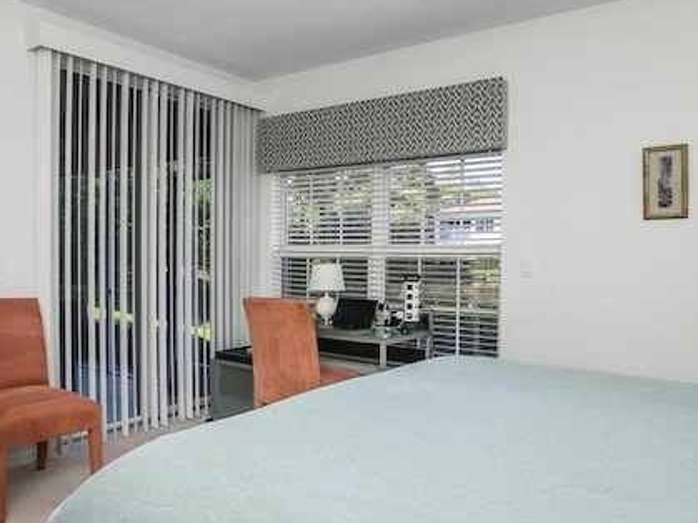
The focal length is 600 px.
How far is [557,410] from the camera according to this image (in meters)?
1.73

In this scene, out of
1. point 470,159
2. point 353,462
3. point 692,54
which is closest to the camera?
point 353,462

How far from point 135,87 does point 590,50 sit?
2.73m

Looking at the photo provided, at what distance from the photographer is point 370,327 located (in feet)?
12.8

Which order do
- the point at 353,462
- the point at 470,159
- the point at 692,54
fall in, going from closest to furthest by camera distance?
1. the point at 353,462
2. the point at 692,54
3. the point at 470,159

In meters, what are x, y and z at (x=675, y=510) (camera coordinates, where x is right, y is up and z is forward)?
(0.56, -0.43, 1.07)

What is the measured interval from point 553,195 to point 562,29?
3.09 feet

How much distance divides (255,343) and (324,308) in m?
0.69

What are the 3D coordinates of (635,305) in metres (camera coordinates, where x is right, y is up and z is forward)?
(1.50, -0.23, 3.26)

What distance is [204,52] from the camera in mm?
4012

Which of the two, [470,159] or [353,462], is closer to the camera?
[353,462]

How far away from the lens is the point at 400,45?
3950 mm

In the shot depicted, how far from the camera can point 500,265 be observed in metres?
3.71

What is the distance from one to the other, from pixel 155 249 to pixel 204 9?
4.98 feet

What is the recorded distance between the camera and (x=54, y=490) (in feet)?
9.40

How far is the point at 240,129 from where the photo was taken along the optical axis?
15.0ft

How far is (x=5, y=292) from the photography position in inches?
123

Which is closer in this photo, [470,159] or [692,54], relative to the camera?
[692,54]

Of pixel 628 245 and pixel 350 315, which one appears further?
pixel 350 315

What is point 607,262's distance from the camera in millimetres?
3339

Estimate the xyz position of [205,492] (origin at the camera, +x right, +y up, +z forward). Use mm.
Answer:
(-268, -429, 1093)

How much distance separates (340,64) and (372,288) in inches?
64.4

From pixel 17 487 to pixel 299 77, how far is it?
10.7ft
